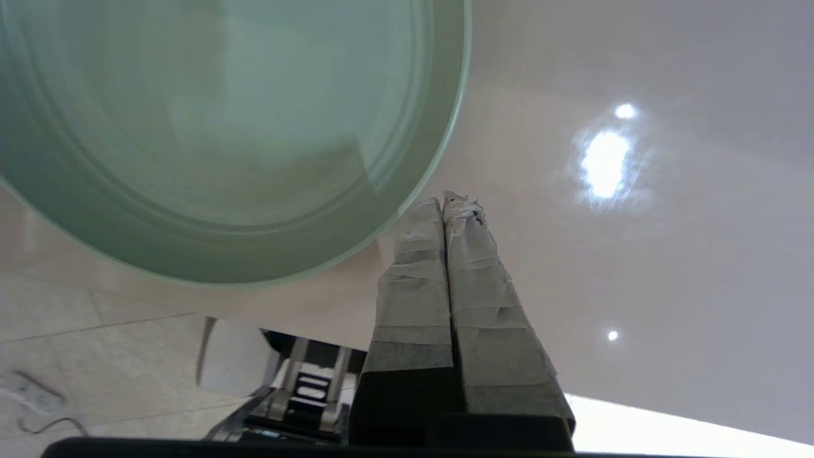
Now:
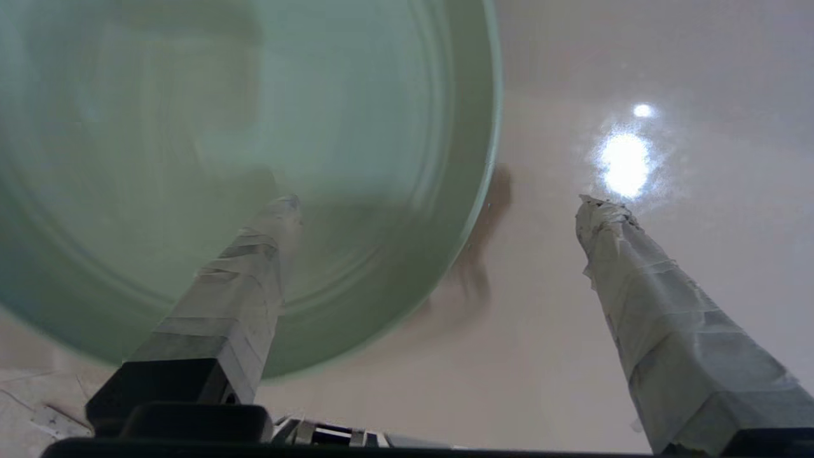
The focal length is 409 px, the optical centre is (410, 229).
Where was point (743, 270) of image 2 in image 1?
[661, 209]
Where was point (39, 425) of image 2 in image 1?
[7, 393]
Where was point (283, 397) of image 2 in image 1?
[273, 308]
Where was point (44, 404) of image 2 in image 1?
[14, 372]
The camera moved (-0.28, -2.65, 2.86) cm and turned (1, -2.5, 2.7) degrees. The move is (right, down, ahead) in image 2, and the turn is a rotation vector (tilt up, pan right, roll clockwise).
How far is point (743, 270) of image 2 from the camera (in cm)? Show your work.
Same point in image 1: (661, 209)
Lens distortion: small
Corrected for the turn = (661, 209) rotated by (-1, 2.5, -2.7) degrees = (685, 203)
Shift in y = 203 - 270 = -67 px
Pixels from centre = 203 - 229 = -26 px
Depth = (focal length * move down - pixels from centre * move ahead) / shift = (409 * (-2.65) - (-26) * 2.86) / (-67) = (-1083.85 - (-74.36)) / (-67) = -1009.49 / (-67) = 15.1 cm
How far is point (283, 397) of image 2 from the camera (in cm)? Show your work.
Same point in image 1: (273, 308)
Lens distortion: small
Corrected for the turn = (273, 308) rotated by (-1, 2.5, -2.7) degrees = (296, 320)
Shift in y = 320 - 397 = -77 px
Pixels from centre = 320 - 229 = 91 px
Depth = (focal length * move down - pixels from centre * move ahead) / shift = (409 * (-2.65) - 91 * 2.86) / (-77) = (-1083.85 - 260.26) / (-77) = -1344.11 / (-77) = 17.5 cm
